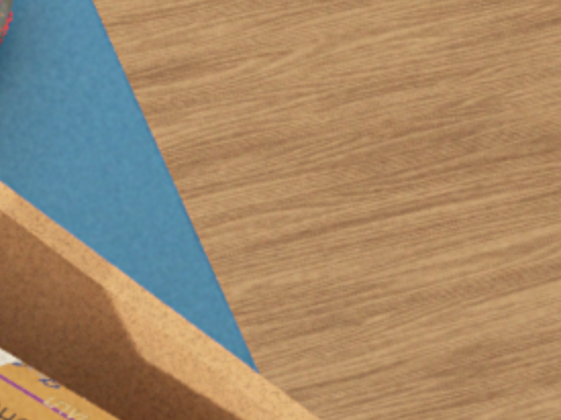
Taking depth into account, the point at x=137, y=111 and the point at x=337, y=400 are 856 millimetres apart.
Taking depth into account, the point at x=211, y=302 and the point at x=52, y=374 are 108 millimetres apart.
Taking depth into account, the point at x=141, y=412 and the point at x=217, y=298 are 126 millimetres apart.
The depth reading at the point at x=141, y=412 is 881 millimetres.
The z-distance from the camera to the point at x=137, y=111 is 1048 millimetres.
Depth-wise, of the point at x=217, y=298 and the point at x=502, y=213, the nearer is the point at x=217, y=298.
